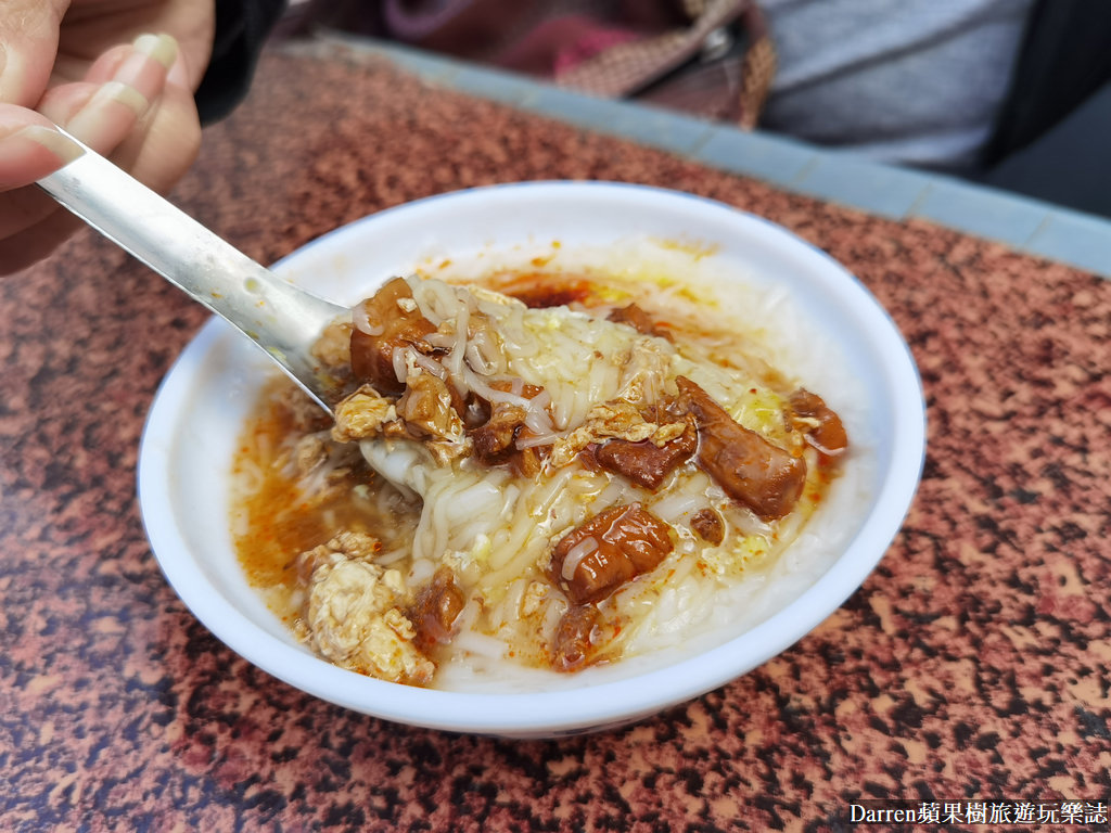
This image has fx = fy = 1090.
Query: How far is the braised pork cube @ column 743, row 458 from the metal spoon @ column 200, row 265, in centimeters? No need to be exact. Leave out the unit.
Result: 11
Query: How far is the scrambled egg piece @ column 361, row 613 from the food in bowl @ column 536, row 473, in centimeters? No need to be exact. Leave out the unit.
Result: 4
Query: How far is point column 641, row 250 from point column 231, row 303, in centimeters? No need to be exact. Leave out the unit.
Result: 9
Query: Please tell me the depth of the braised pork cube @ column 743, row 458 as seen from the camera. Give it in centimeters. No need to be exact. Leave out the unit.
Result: 19
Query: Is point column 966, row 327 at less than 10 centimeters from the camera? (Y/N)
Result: N
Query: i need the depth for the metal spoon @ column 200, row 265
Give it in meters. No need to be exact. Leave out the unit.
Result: 0.21
